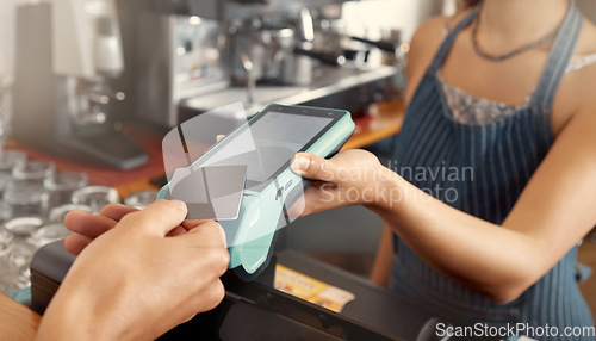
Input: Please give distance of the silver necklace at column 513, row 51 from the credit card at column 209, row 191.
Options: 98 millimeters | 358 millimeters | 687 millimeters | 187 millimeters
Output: 687 millimeters
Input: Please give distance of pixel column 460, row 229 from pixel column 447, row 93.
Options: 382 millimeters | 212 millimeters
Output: 382 millimeters
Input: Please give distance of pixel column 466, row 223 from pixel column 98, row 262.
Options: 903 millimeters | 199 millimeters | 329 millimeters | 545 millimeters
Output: 545 millimeters
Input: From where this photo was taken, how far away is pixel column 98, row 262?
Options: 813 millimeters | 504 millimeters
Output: 813 millimeters
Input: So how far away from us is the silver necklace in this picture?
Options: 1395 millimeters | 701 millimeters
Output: 1395 millimeters
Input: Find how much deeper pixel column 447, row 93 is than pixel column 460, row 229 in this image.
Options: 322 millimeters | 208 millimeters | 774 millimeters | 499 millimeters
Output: 322 millimeters
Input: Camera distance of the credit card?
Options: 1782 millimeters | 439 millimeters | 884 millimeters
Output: 884 millimeters
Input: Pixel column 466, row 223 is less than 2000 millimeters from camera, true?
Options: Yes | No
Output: Yes
